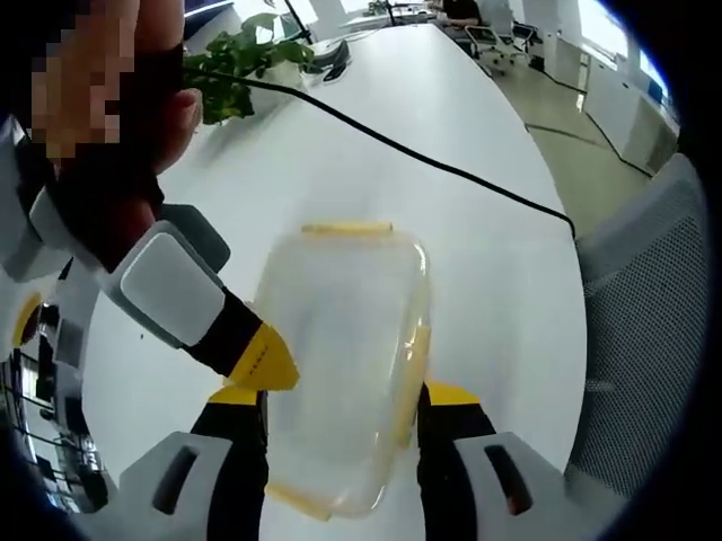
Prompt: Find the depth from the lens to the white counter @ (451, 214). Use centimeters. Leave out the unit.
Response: 21.6

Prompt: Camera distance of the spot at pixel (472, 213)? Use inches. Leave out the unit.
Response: 8.3

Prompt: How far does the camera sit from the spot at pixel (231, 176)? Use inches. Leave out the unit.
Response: 14.9

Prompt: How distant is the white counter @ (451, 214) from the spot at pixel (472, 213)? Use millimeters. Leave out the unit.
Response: 21

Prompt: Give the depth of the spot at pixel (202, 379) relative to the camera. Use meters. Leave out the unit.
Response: 0.221

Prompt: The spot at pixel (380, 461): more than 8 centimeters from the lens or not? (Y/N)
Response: Y

